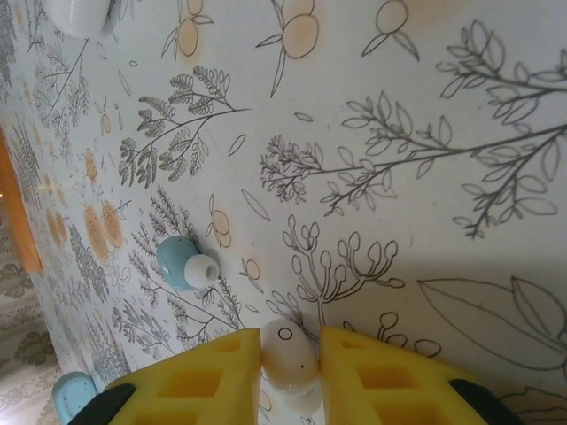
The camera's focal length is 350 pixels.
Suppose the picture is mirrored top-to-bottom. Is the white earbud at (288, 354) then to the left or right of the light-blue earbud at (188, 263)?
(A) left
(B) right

B

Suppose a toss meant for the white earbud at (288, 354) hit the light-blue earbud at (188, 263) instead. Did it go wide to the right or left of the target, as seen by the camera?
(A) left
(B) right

A

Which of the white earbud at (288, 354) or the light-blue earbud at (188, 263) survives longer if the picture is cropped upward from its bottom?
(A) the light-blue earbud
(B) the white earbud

A

